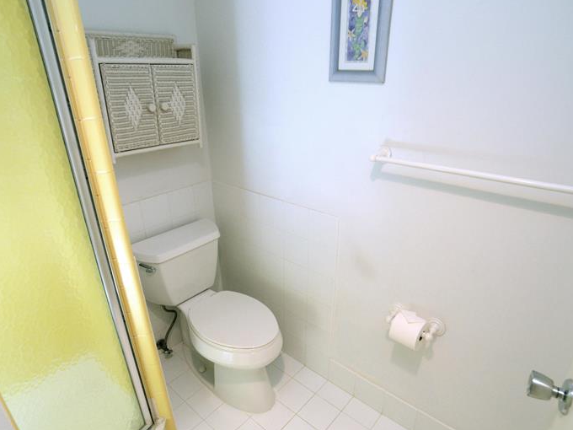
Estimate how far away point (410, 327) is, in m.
1.222
